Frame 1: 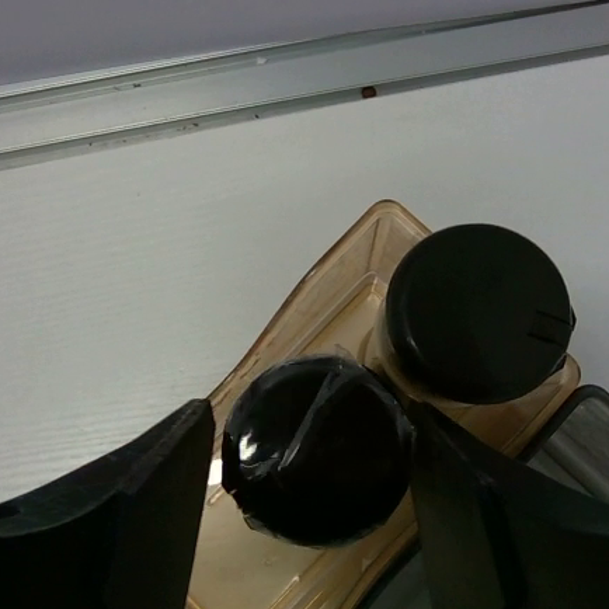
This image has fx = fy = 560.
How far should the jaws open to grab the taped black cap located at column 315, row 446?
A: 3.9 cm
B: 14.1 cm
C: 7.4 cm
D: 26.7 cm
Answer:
A
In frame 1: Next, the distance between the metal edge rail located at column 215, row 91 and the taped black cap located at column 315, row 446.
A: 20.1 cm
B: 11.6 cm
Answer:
A
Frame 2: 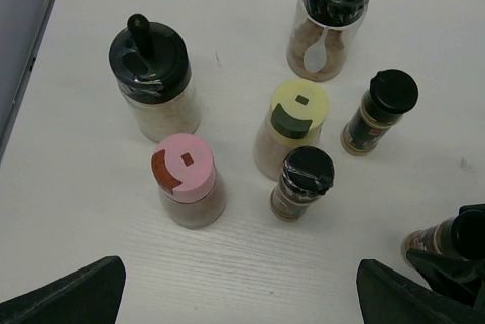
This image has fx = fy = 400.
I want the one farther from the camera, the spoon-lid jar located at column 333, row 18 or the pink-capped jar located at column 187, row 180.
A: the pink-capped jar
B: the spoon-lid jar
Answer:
B
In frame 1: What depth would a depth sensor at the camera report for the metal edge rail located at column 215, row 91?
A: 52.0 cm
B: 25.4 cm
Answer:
B
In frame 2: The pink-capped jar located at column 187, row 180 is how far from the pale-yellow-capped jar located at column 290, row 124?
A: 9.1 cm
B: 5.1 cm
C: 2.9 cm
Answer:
A
